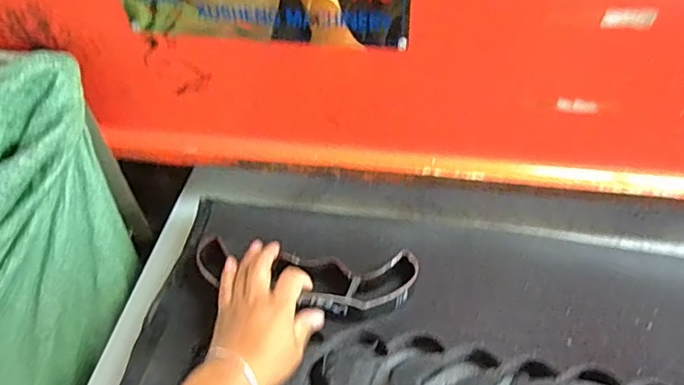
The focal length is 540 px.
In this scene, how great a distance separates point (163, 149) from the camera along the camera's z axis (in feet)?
2.204

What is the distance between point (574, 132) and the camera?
563 millimetres

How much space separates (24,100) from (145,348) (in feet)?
0.888

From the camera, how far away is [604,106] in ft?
1.749

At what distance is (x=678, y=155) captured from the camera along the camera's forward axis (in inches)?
22.24

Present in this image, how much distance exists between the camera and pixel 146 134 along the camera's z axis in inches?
25.96

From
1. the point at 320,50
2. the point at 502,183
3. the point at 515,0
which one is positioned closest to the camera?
the point at 515,0

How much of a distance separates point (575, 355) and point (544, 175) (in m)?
0.197

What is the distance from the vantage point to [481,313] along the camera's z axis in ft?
1.827

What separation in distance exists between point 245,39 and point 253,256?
0.218 m

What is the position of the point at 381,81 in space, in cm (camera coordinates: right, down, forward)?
(4.1, -11.4, 56.2)

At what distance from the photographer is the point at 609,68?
19.87 inches

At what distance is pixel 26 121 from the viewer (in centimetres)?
55.6

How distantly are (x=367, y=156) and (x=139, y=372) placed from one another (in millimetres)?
329

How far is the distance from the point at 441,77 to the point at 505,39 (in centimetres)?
7.2

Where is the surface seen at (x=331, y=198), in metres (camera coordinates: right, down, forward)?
(-0.013, 0.010, 0.715)

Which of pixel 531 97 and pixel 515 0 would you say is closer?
pixel 515 0

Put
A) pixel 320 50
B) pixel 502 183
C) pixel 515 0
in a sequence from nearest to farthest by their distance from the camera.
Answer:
pixel 515 0 → pixel 320 50 → pixel 502 183

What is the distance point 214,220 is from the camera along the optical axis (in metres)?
0.640

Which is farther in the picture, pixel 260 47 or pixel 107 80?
pixel 107 80

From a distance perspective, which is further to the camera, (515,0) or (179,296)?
(179,296)

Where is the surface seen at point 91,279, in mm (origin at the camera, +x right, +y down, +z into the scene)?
(-281, 99, 618)

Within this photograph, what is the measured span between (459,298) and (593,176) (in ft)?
0.661
